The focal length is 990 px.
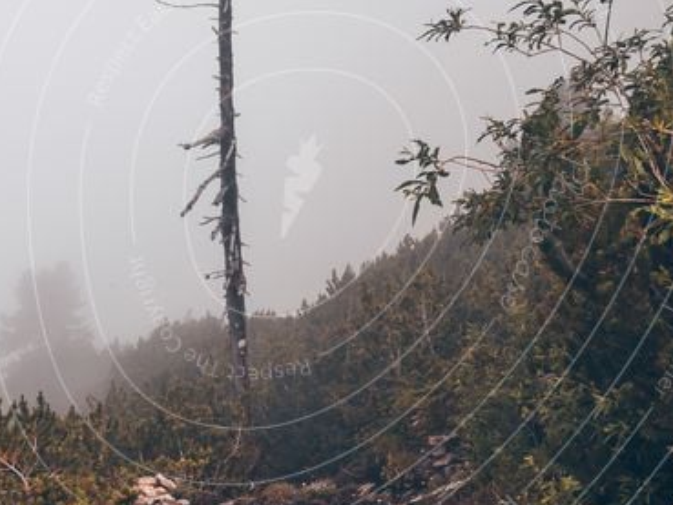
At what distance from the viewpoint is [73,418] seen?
18.0 metres

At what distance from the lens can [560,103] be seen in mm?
12620

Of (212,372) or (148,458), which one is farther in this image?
(212,372)

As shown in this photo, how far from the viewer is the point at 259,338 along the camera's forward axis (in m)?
25.8

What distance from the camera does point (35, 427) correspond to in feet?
53.9

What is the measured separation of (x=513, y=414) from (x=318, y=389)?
19.9 feet

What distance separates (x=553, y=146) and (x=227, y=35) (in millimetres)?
12167

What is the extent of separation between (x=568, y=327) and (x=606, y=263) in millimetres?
1133

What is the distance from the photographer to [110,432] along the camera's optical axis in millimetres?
18158

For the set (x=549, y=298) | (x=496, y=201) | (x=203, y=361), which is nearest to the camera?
(x=496, y=201)

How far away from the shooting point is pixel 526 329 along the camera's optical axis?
1544 centimetres

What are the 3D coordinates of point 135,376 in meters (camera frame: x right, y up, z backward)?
(-6.65, -4.11, -32.59)

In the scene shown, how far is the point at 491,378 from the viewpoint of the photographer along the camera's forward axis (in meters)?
16.5

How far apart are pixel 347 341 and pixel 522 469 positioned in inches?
282

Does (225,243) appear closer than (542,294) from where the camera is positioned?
No

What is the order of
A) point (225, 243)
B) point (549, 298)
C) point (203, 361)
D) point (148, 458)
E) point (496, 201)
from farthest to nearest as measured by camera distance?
point (203, 361) → point (225, 243) → point (148, 458) → point (549, 298) → point (496, 201)

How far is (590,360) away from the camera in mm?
13524

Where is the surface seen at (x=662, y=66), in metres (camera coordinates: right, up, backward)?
(4.20, 2.40, -12.89)

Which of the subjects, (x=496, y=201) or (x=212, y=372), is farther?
(x=212, y=372)

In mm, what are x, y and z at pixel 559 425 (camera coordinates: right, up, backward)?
(3001, -2342, -13546)

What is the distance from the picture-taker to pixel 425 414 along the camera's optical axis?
722 inches

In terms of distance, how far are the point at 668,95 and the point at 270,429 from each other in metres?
10.6

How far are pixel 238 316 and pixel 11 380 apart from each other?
87.3 ft
